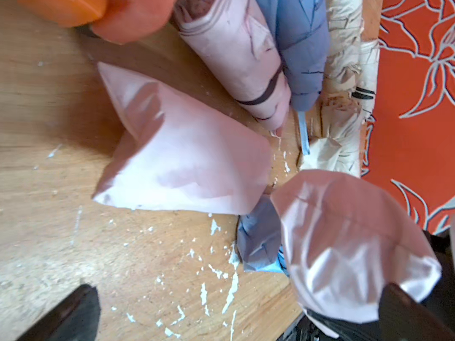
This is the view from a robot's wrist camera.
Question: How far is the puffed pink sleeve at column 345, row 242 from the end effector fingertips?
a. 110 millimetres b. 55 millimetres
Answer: b.

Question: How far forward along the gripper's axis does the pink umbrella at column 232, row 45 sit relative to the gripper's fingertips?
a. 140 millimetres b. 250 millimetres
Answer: a.

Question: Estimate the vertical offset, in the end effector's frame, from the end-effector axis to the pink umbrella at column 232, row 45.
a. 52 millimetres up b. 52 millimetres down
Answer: a.

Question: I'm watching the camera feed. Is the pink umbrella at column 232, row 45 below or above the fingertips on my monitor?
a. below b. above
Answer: b.

